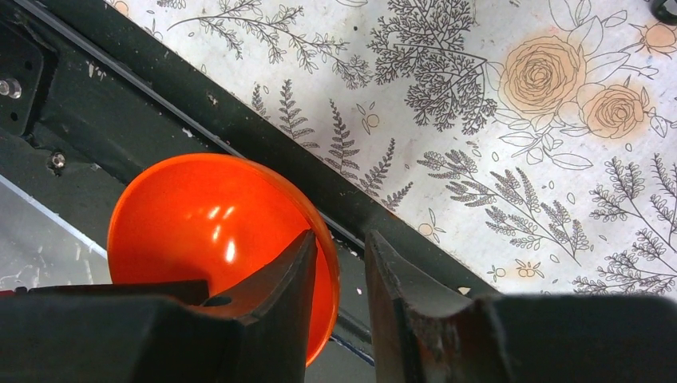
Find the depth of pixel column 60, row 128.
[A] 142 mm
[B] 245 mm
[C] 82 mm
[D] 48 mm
B
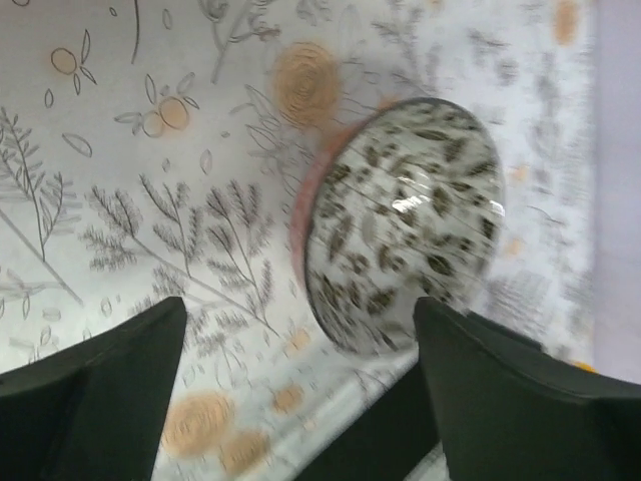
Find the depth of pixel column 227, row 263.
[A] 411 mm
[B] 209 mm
B
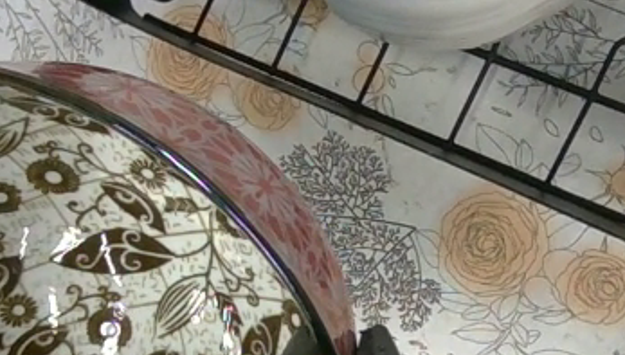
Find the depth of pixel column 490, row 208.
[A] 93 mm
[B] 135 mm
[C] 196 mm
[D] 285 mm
D
